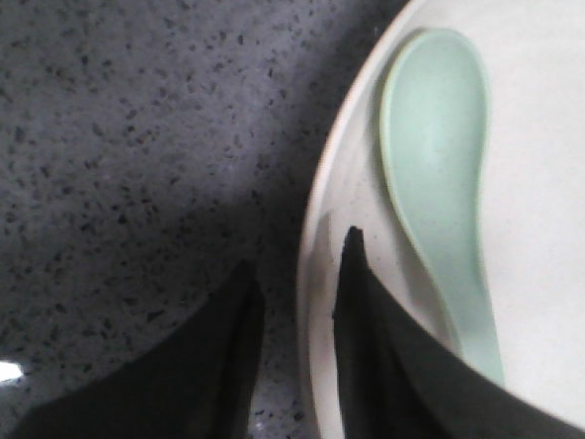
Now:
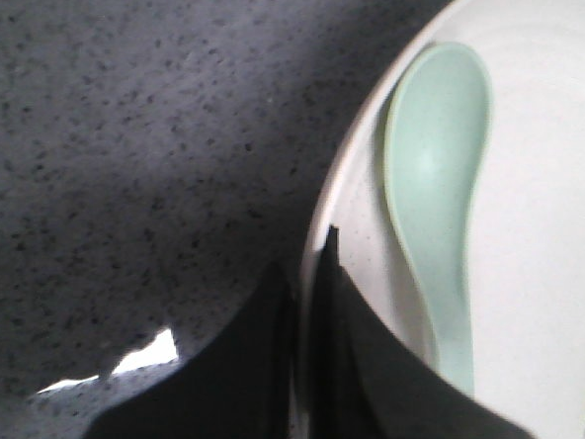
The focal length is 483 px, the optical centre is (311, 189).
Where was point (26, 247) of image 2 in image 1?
[127, 221]
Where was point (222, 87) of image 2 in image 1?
[324, 16]
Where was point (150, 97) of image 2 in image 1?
[243, 36]
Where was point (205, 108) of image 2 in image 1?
[305, 44]
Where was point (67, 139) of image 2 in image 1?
[158, 94]
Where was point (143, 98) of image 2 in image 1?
[236, 38]
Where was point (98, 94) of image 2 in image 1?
[185, 38]
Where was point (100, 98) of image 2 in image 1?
[188, 42]
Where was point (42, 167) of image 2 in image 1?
[135, 129]
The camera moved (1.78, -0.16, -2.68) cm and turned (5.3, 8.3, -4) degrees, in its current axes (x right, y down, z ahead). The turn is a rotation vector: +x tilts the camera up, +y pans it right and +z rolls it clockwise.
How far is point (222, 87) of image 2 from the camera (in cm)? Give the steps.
Match in image 1: (324, 16)
Lens distortion: small
With the camera's turn undone = (324, 16) rotated by (-5.3, -8.3, 4) degrees = (265, 63)
Shift in x = 265 - 222 = 43 px
Pixels from centre = 265 - 311 = -46 px
Depth = (focal length · move right - pixels from centre · move ahead) / shift = (483 · 1.78 - (-46) · (-2.68)) / 43 = (859.74 - 123.28) / 43 = 736.46 / 43 = 17.1 cm
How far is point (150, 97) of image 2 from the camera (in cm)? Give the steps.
Match in image 1: (243, 36)
Lens distortion: small
With the camera's turn undone = (243, 36) rotated by (-5.3, -8.3, 4) degrees = (182, 73)
Shift in x = 182 - 150 = 32 px
Pixels from centre = 182 - 311 = -129 px
Depth = (focal length · move right - pixels from centre · move ahead) / shift = (483 · 1.78 - (-129) · (-2.68)) / 32 = (859.74 - 345.72) / 32 = 514.02 / 32 = 16.1 cm
